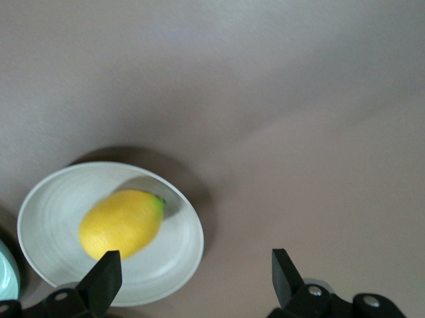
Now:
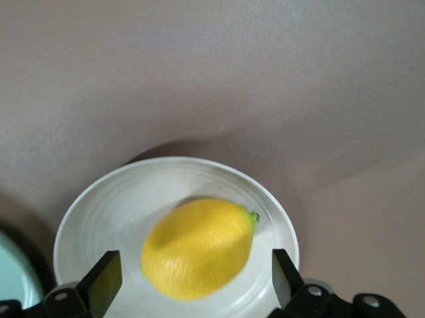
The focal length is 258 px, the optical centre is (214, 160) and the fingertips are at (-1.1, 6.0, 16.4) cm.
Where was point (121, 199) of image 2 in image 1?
[68, 192]
